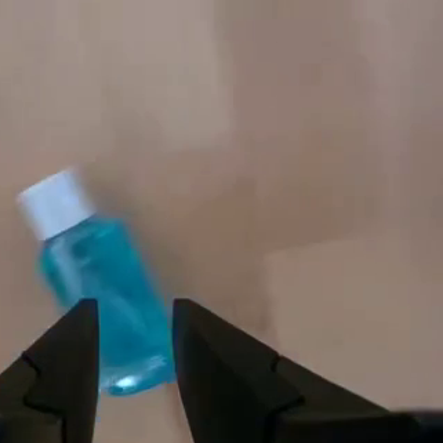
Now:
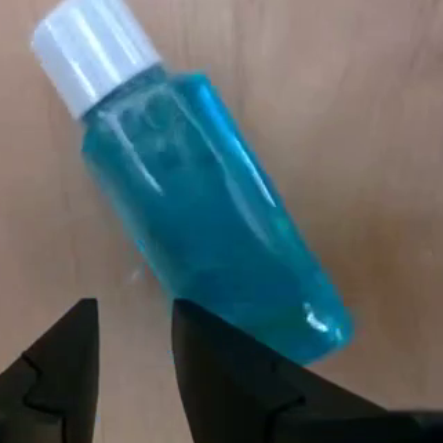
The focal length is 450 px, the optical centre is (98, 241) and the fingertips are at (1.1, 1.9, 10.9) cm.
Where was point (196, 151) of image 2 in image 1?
[108, 262]
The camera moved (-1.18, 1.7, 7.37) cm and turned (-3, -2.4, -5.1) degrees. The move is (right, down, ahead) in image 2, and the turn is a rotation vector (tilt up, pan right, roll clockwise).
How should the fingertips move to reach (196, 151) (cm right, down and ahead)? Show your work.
Match in image 1: (108, 262)
Lens distortion: small
With the camera's turn undone = (108, 262) rotated by (3, 2.4, 5.1) degrees = (126, 240)
Parallax in y = 240 - 151 = 89 px
Pixels from centre = 240 - 241 = -1 px
Depth = (focal length * move down - pixels from centre * move ahead) / parallax = (450 * 1.7 - (-1) * 7.37) / 89 = (765 - (-7.37)) / 89 = 772.37 / 89 = 8.7 cm
Right of the camera = (x - centre x) * depth / focal length = (196 - 98) * 8.7 / 450 = 1.9 cm
Down from the camera = (y - centre y) * depth / focal length = (151 - 241) * 8.7 / 450 = -1.7 cm
Offset = (right, down, depth) - fingertips = (1.9, -1.7, 8.7) - (1.1, 1.9, 10.9) = (0.8, -3.6, -2.2) cm
Would the fingertips close on that exact spot? no
